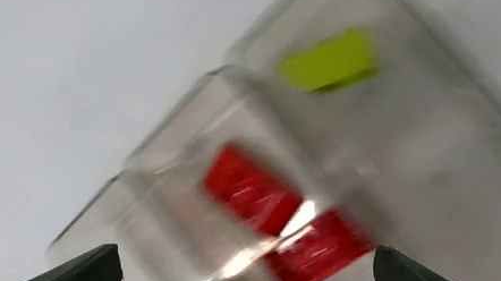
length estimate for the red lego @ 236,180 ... 0.06m
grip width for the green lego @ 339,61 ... 0.04m
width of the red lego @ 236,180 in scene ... 0.03m
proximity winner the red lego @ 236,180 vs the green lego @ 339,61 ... the green lego
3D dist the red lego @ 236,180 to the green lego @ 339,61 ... 0.09m
